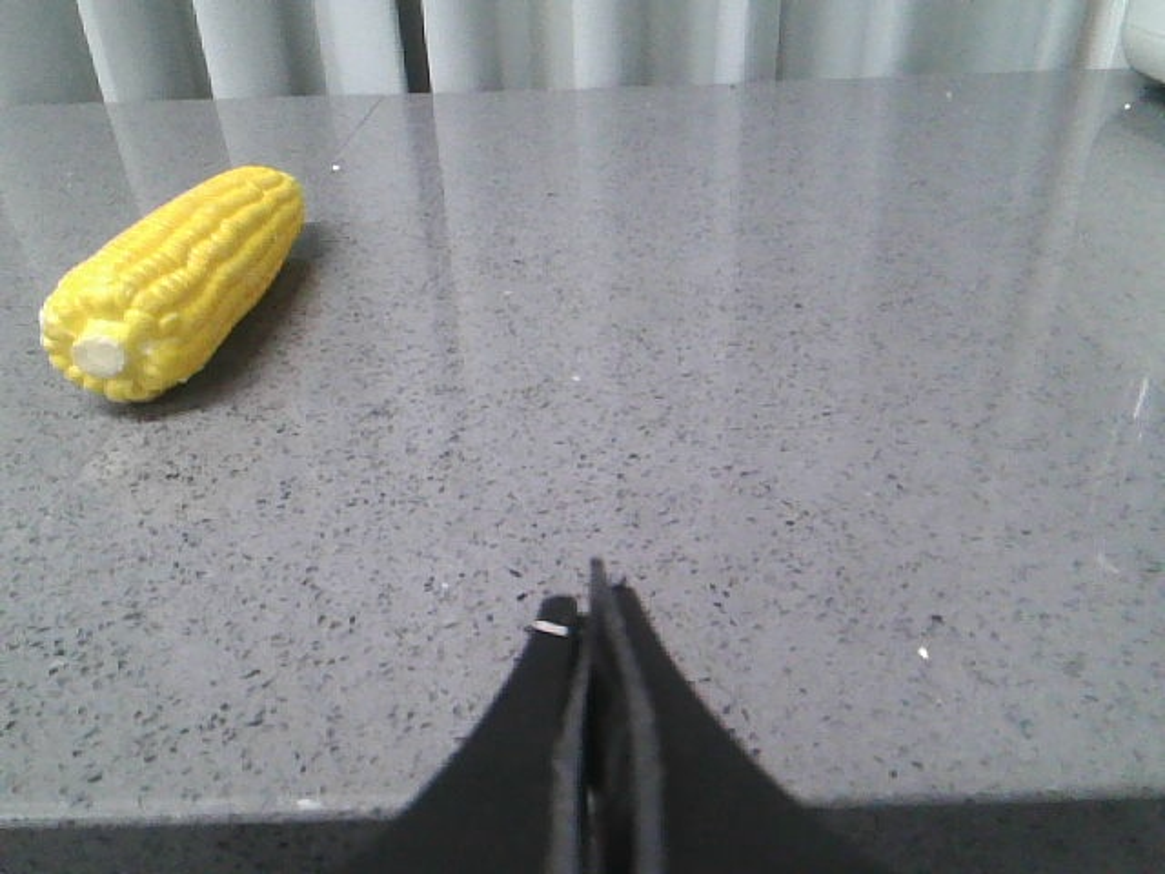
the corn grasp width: 5 centimeters
